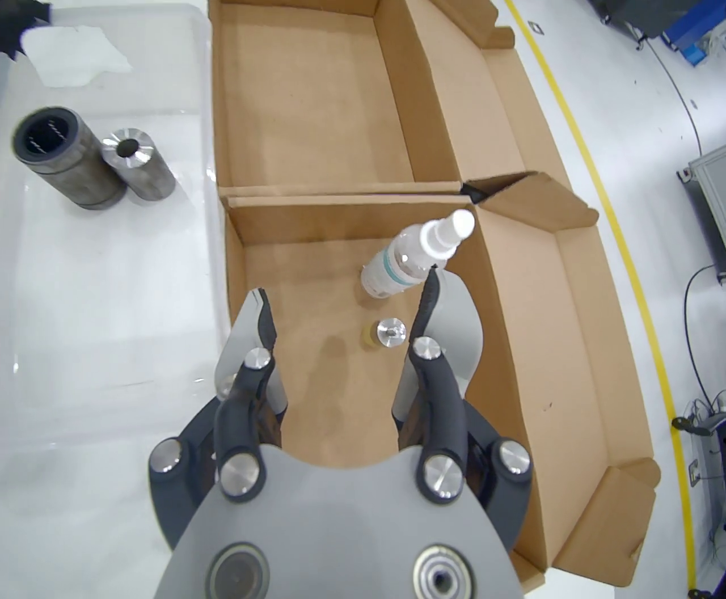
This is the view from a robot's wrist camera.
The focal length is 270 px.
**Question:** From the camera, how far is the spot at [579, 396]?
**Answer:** 11.5 inches

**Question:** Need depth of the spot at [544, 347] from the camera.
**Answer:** 10.3 inches

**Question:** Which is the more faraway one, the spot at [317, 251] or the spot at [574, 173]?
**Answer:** The spot at [574, 173]

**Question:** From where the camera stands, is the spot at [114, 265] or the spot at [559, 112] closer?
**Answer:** The spot at [114, 265]

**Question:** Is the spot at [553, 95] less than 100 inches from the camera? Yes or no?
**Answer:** Yes

